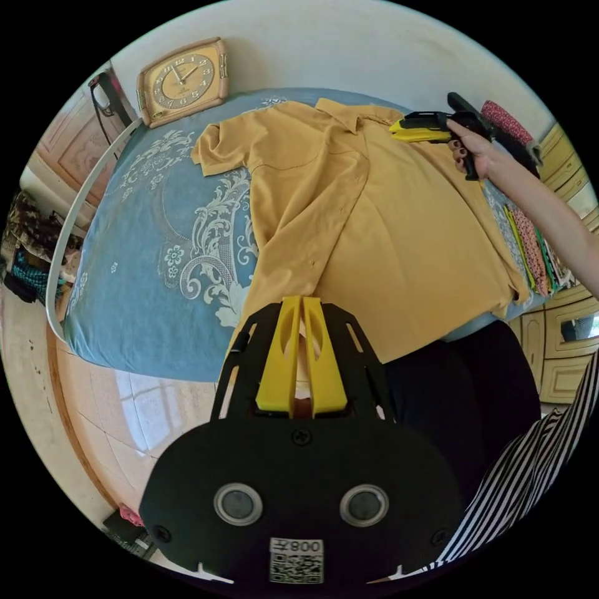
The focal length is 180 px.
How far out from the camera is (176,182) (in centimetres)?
28.6

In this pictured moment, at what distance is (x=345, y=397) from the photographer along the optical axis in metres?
0.064

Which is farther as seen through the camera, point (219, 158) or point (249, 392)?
point (219, 158)

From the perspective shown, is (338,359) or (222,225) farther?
(222,225)

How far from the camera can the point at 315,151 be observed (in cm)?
29.8

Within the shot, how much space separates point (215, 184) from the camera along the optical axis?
28.6 centimetres

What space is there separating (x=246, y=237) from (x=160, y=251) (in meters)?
0.178

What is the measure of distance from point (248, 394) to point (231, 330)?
19.5 cm

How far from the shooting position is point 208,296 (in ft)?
0.814

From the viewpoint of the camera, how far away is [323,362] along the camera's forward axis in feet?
0.256

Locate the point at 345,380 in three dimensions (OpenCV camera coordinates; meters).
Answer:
(0.019, 0.032, 0.070)

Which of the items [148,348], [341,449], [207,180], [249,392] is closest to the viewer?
[341,449]

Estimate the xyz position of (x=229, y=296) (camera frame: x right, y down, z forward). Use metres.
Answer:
(-0.108, -0.015, 0.250)

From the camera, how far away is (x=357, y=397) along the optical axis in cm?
6.4

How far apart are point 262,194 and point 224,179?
118mm

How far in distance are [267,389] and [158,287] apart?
0.993ft

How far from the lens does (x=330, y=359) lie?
0.079 metres

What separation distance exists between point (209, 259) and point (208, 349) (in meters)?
0.143

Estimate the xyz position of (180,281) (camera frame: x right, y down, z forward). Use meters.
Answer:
(-0.203, -0.041, 0.250)

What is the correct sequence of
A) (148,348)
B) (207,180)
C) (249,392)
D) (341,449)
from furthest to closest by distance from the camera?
1. (207,180)
2. (148,348)
3. (249,392)
4. (341,449)

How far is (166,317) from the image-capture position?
0.238 meters

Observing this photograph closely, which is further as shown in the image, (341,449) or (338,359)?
(338,359)

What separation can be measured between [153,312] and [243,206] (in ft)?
0.805
